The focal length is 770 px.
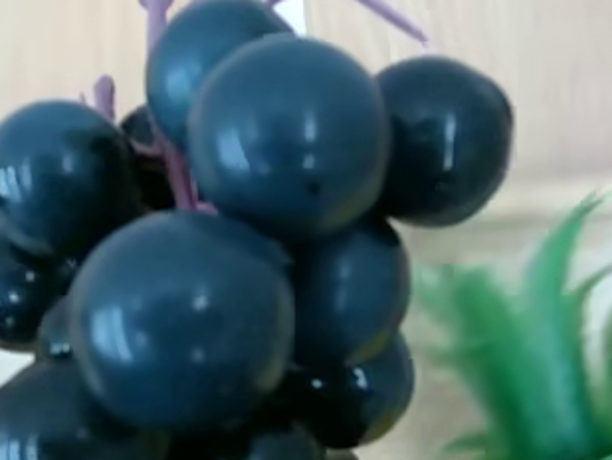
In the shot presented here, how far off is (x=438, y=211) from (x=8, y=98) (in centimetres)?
20.0

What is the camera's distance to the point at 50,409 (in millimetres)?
82

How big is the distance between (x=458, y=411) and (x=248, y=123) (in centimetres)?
14.8

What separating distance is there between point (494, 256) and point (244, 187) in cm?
14.0

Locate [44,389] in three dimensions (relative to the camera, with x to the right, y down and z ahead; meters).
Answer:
(-0.029, 0.018, 0.084)

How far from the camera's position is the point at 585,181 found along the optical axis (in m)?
0.23

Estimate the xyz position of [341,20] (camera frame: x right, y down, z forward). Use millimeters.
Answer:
(11, -67, 250)

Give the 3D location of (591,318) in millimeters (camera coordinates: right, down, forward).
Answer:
(77, 24, 206)

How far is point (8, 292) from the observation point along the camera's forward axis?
0.325 feet

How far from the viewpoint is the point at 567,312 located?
0.541 ft

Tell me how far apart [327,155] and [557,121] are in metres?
0.17

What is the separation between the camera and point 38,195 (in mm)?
92

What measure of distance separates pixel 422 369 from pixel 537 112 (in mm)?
87

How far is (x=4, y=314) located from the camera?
0.10 m

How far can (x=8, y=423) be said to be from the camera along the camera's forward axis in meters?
0.08

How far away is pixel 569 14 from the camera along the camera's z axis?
243 millimetres

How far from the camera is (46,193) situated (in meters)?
0.09
